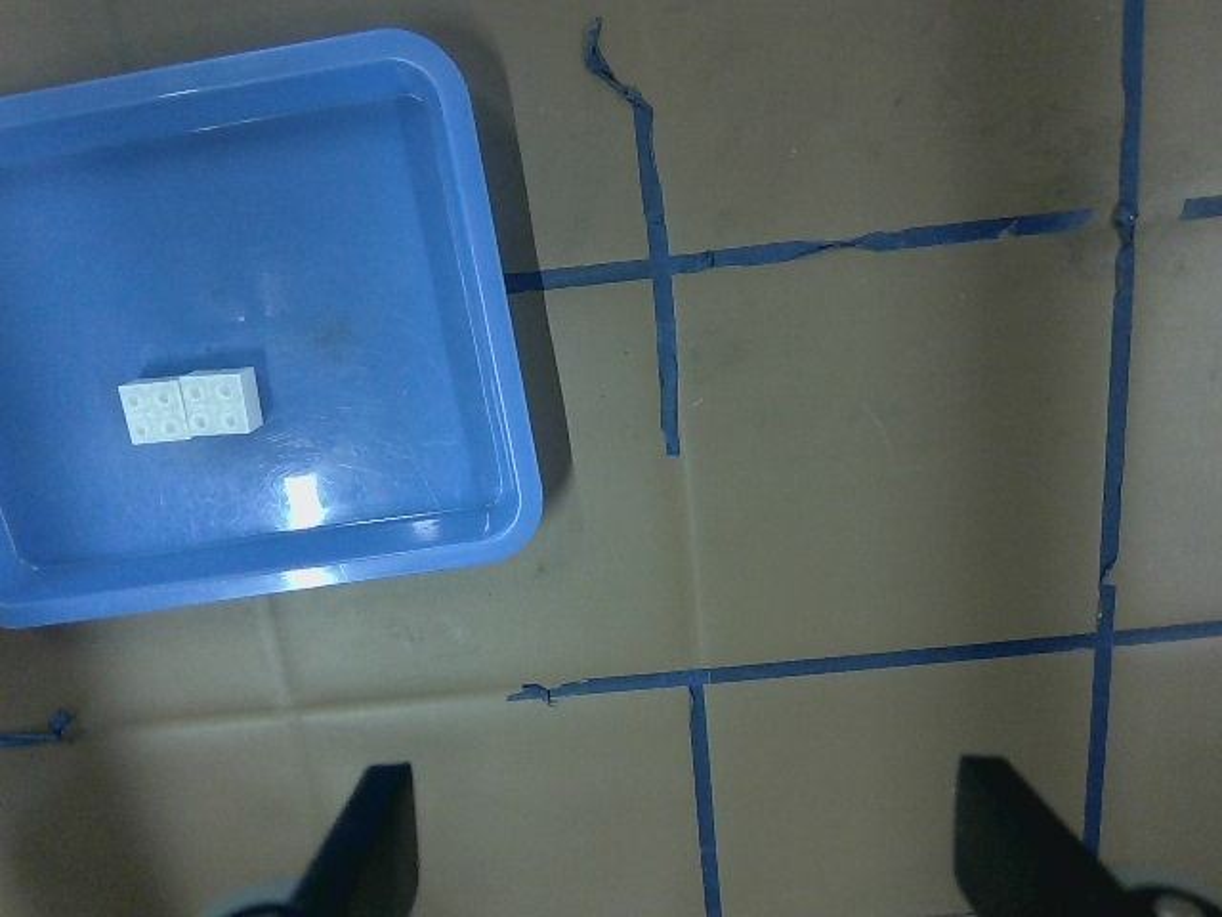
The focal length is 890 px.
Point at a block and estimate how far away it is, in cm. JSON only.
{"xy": [218, 396], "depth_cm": 46.2}
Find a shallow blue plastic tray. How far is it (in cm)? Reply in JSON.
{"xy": [273, 211], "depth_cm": 45.4}
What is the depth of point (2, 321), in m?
0.47
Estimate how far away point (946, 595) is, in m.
0.51
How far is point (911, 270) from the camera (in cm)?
45.6
